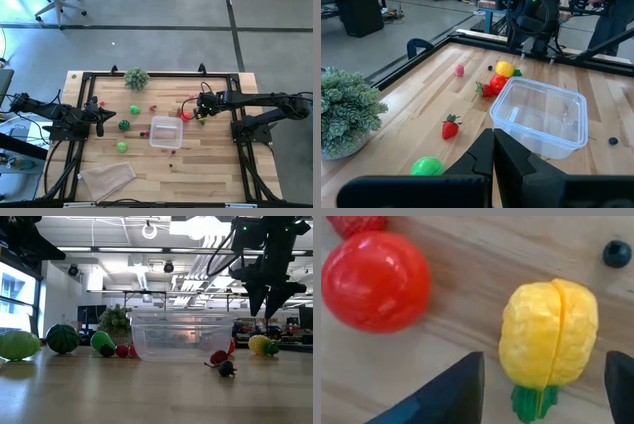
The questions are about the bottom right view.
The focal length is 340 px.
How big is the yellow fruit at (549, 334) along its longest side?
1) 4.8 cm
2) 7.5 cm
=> 2) 7.5 cm
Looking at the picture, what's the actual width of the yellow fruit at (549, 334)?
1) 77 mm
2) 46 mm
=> 2) 46 mm
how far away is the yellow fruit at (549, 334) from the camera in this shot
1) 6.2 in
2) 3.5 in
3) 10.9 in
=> 1) 6.2 in
